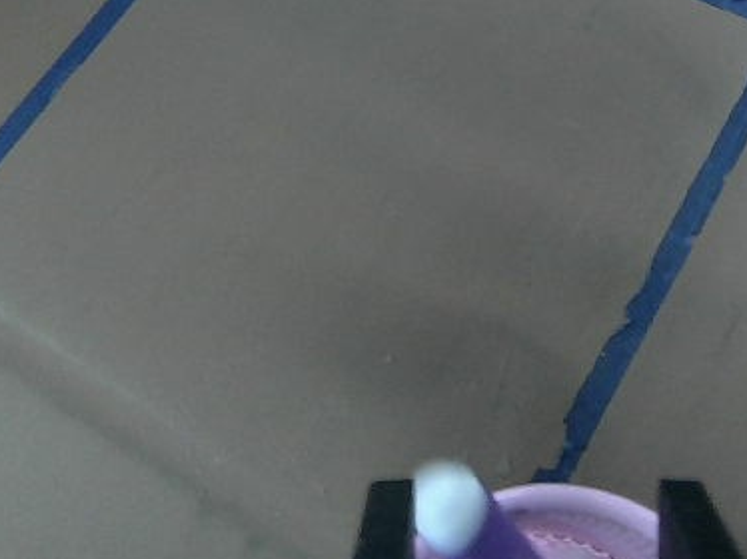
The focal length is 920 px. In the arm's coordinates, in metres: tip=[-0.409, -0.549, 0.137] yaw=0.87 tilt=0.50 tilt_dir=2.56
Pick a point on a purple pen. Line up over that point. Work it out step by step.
Purple pen: pixel (460, 520)
Spot straight below the gripper: (543, 537)
Error right in the image ≈ -0.016 m
Error up in the image ≈ 0.002 m
Image right, in the arm's axes = (cos(yaw), sin(yaw)) = (cos(0.87), sin(0.87)) = (0.645, 0.764)
Image up, in the arm's axes = (-sin(yaw), cos(yaw)) = (-0.764, 0.645)
Move = error right × image right + error up × image up = -0.016 × (0.645, 0.764) + 0.002 × (-0.764, 0.645) = (-0.012, -0.011) m
New position = tip + move = (-0.409, -0.549) + (-0.012, -0.011) = (-0.421, -0.560) m
Distance to move = √((-0.012)² + (-0.011)²) = 0.016 m
Lined up before moving (within 0.02 m)? 0.016 < 0.02, so yes
